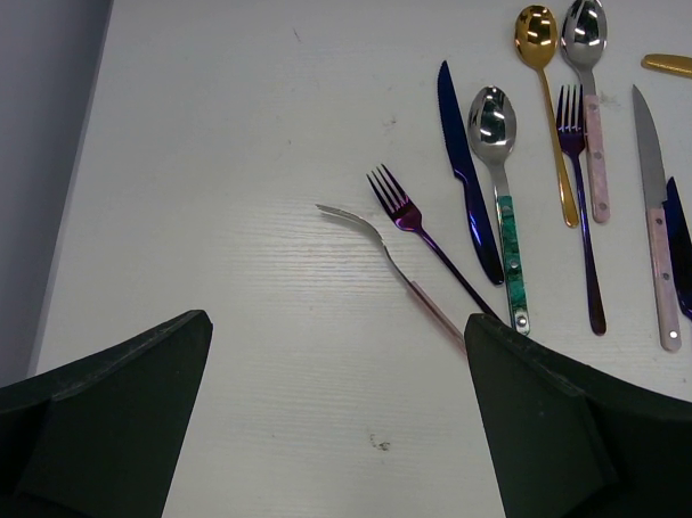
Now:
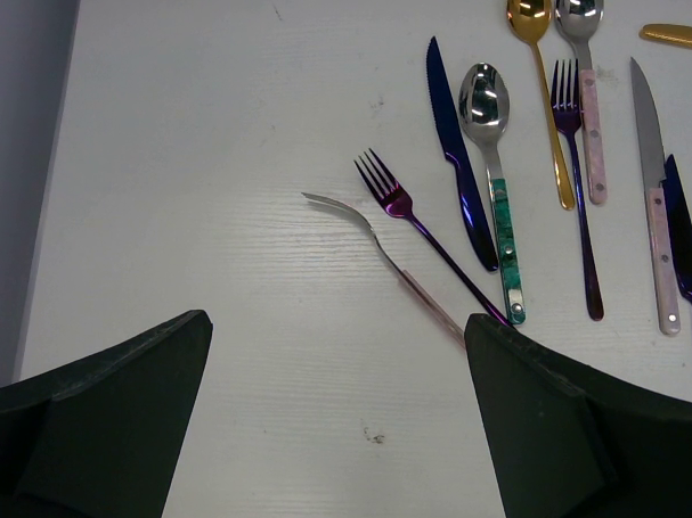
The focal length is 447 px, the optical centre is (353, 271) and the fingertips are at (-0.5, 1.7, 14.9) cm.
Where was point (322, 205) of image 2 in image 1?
[334, 217]
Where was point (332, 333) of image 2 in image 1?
[341, 340]
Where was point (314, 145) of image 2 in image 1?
[328, 159]
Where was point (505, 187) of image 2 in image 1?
[511, 204]
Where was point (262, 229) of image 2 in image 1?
[276, 238]
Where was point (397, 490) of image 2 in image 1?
[401, 497]
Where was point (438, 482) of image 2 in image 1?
[442, 490]
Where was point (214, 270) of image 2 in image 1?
[227, 277]
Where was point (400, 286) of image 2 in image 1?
[409, 297]
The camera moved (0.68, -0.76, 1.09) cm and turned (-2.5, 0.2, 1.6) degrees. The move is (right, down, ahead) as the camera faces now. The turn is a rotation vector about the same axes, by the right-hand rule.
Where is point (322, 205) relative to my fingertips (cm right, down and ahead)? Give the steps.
Same point in image 1: (334, 217)
Lens distortion: small
Corrected for the turn = (334, 217) rotated by (2.5, -0.2, -1.6) degrees = (331, 198)
Disparity in x = 331 - 322 = 9 px, too small to triangulate
Depth by eye ≈ 36.6 cm
Right of the camera = (x - centre x) · depth / focal length = (322 - 353) · 36.6 / 447 = -2.5 cm
Down from the camera = (y - centre y) · depth / focal length = (205 - 271) · 36.6 / 447 = -5.4 cm
Offset = (right, down, depth) - fingertips = (-2.5, -5.4, 36.6) - (-0.5, 1.7, 14.9) = (-2.0, -7.1, 21.7) cm
Between the fingers? no
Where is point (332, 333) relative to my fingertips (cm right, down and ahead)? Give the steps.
Same point in image 1: (341, 340)
Lens distortion: small, but the point shifts too little to triangulate reliably
Depth by eye ≈ 34.4 cm
Right of the camera = (x - centre x) · depth / focal length = (332 - 353) · 34.4 / 447 = -1.6 cm
Down from the camera = (y - centre y) · depth / focal length = (333 - 271) · 34.4 / 447 = 4.8 cm
Offset = (right, down, depth) - fingertips = (-1.6, 4.8, 34.4) - (-0.5, 1.7, 14.9) = (-1.1, 3.1, 19.5) cm
Between the fingers? no
